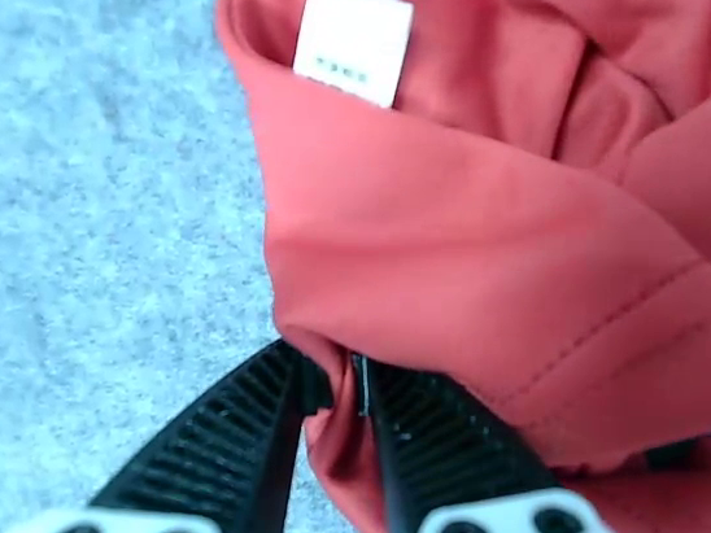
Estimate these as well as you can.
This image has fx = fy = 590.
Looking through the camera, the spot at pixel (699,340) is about 103 mm away.
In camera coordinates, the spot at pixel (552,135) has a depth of 102 mm.
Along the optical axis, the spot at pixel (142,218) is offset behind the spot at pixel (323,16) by 22 mm.
